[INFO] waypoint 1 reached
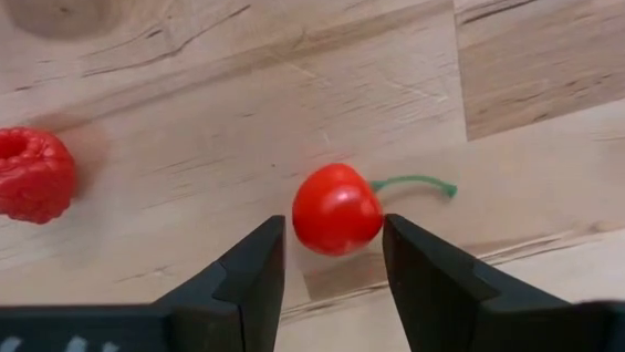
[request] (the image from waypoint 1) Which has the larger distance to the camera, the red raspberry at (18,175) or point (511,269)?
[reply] I think point (511,269).
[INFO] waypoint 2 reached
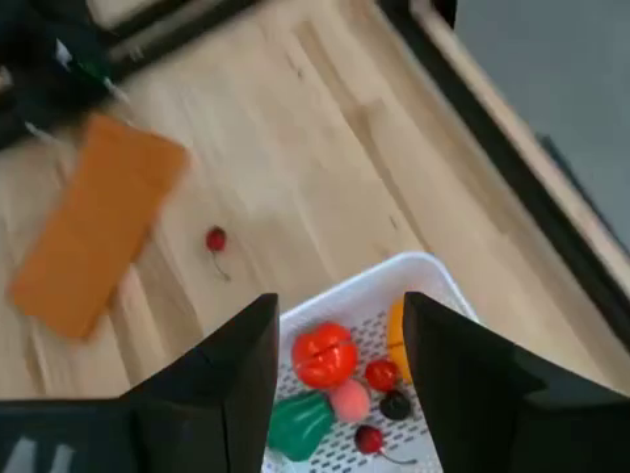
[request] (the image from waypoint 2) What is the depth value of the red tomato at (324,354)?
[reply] The red tomato at (324,354) sits about 33.7 centimeters away.
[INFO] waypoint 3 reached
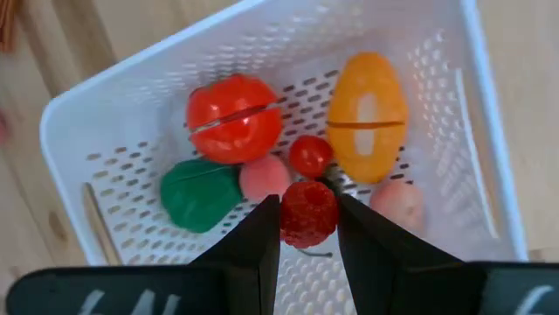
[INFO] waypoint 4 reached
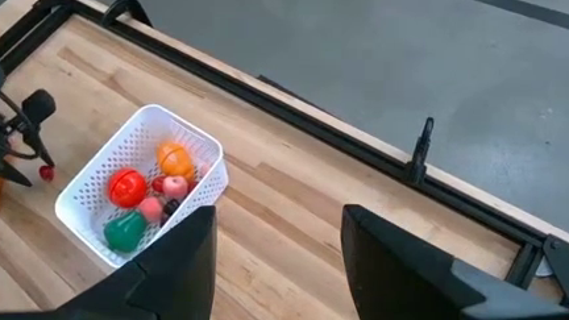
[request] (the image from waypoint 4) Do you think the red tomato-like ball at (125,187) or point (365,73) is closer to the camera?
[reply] That's the red tomato-like ball at (125,187).
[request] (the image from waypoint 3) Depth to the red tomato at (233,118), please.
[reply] It's roughly 15.0 centimeters from the lens.
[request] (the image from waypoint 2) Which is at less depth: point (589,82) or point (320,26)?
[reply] Point (320,26), I think.
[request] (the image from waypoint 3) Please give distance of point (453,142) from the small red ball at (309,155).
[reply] It comes to 7.6 centimeters.
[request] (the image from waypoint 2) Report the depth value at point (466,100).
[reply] The camera is 41.7 centimeters from point (466,100).
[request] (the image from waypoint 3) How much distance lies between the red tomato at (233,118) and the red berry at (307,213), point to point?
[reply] ~7.5 centimeters
